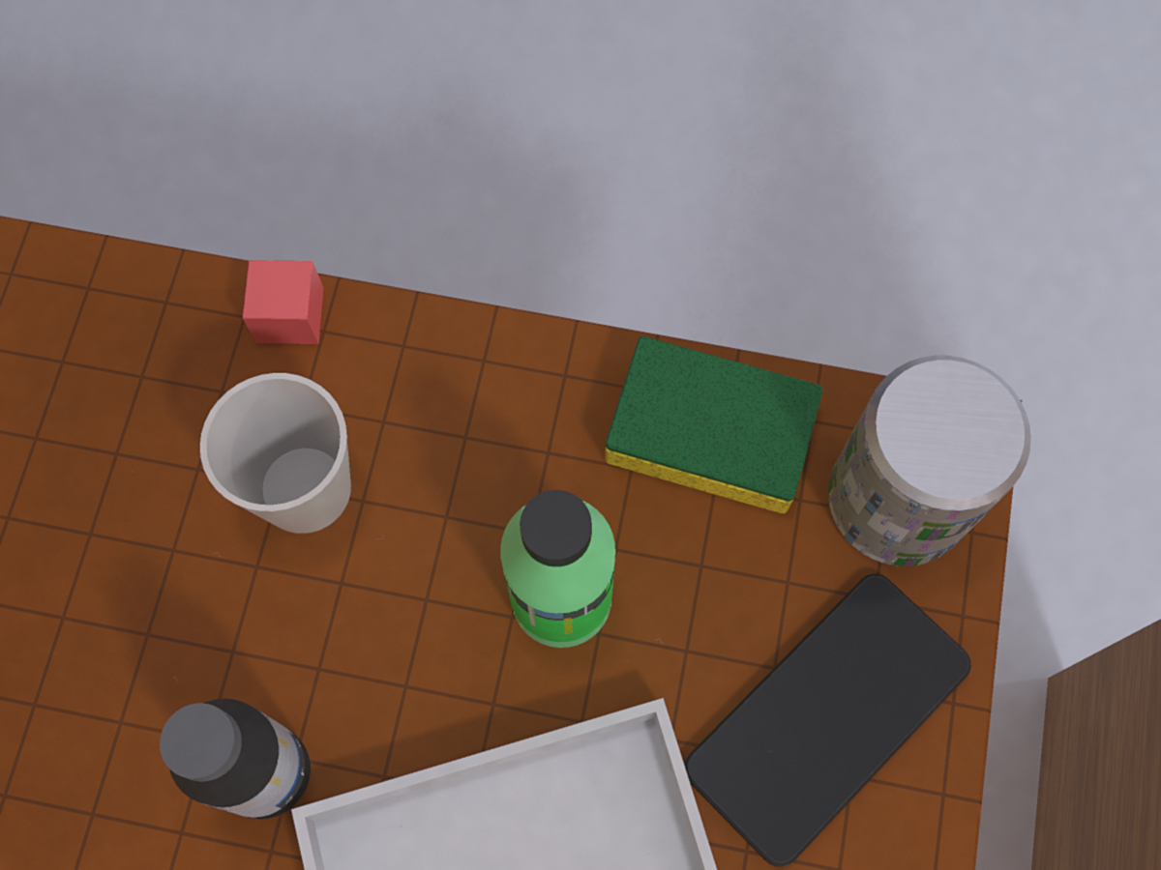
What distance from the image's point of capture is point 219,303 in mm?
758

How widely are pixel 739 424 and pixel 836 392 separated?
2.72 inches

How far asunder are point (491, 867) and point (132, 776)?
0.182 m

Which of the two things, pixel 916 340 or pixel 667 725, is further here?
pixel 916 340

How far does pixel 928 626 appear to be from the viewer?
689mm

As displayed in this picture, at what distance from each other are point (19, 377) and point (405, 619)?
251mm

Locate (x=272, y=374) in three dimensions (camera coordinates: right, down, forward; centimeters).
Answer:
(-14.8, -2.9, 66.2)

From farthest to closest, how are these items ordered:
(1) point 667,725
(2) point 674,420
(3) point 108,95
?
(3) point 108,95, (2) point 674,420, (1) point 667,725

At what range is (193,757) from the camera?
1.824 ft

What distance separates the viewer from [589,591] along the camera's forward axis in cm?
60.2

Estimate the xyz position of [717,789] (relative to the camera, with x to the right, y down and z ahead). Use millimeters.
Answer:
(66, 170, 663)

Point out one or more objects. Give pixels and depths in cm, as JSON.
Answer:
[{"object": "cup", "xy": [280, 451], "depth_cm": 72.1}, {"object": "can", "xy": [928, 459], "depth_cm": 61.1}]

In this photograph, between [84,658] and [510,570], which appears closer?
[510,570]

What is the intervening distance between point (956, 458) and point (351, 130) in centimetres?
113.0

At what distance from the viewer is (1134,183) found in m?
1.563

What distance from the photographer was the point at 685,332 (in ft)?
4.937

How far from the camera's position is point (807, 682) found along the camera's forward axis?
68.0 cm

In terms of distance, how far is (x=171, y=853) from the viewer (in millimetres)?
662
